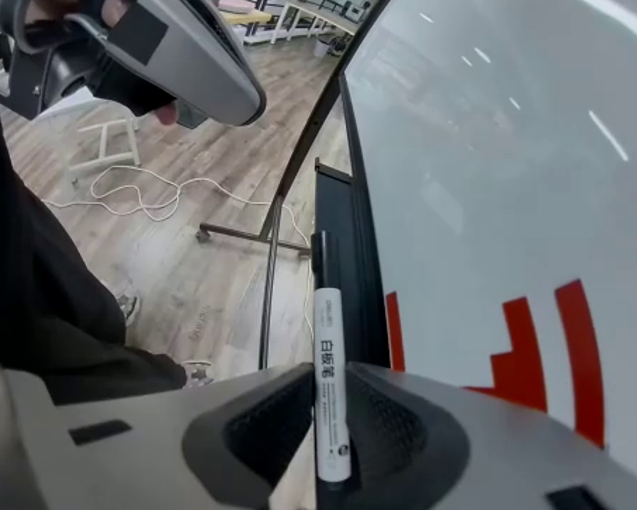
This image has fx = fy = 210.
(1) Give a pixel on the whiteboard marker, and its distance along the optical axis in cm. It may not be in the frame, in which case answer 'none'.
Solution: [331, 351], 11.6 centimeters
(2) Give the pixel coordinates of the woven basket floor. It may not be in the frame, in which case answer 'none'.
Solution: none
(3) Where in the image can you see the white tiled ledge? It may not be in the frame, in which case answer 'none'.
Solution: none
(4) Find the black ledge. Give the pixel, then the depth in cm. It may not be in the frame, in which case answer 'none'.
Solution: [345, 217], 18.3 centimeters
